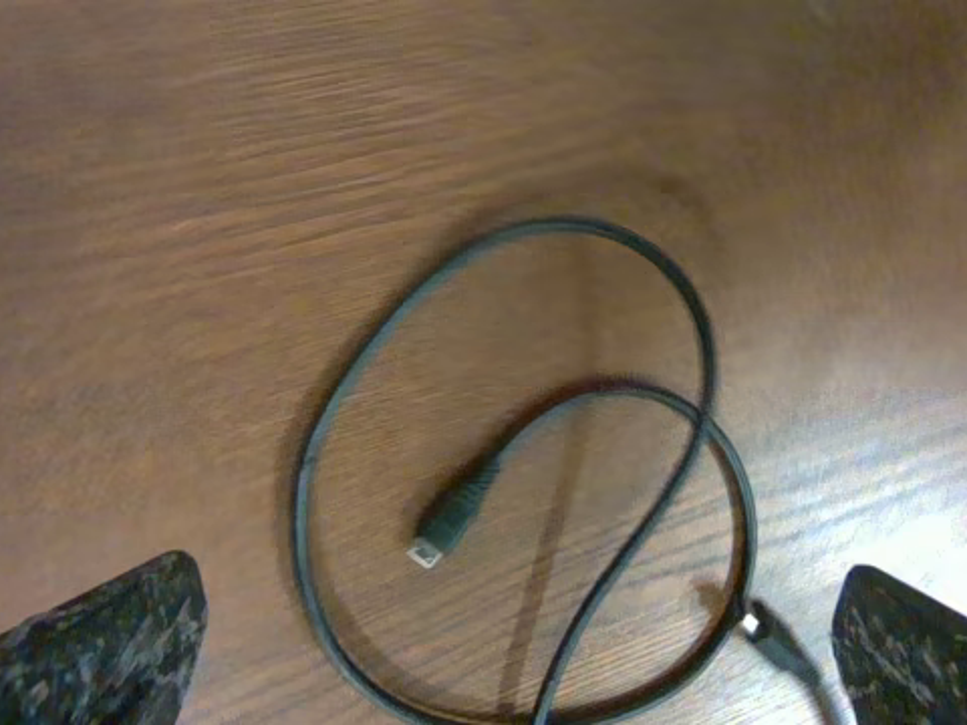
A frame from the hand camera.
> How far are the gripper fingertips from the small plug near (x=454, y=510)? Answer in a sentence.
The gap between the jaw tips and the small plug near (x=454, y=510) is about 155 millimetres.
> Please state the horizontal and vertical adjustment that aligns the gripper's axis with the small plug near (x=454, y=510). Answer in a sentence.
To center the small plug near (x=454, y=510) on the tool axis, the gripper moves 30 millimetres left and 86 millimetres down.
